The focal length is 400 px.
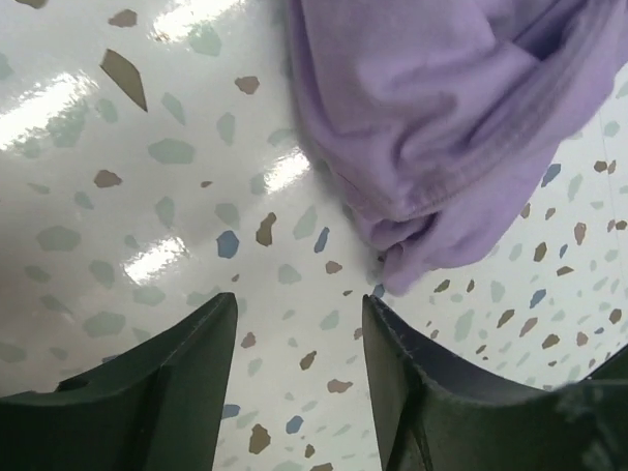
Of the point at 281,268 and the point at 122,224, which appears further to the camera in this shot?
the point at 281,268

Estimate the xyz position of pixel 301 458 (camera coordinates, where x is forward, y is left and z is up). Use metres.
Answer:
(0.294, 0.009, -0.163)

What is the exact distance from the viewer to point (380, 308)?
12.2 centimetres

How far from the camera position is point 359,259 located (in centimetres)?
24.8

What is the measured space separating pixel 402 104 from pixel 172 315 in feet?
0.525

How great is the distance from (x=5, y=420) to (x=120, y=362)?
0.043 m

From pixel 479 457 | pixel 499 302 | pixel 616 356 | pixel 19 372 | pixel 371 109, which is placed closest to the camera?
pixel 479 457

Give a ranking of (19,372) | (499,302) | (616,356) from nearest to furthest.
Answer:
(19,372) < (499,302) < (616,356)

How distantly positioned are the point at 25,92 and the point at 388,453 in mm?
188

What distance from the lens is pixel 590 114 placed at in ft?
0.585

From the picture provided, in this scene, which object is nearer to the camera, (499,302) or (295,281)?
(295,281)

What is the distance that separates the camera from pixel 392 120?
17.9cm

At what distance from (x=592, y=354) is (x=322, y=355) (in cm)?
28.2

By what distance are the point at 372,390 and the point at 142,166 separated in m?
0.143

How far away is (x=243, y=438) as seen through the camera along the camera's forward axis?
10.58 inches

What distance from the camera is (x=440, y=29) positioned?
15.6 centimetres

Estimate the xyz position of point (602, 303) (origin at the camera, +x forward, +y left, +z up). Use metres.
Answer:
(0.351, -0.257, -0.061)

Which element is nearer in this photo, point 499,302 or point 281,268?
point 281,268

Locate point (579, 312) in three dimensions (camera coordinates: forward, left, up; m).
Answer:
(0.344, -0.232, -0.067)

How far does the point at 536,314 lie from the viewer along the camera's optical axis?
1.067 feet

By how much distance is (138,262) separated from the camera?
204 mm

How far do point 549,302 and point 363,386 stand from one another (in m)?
0.171

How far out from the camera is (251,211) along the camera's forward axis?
21.4 centimetres
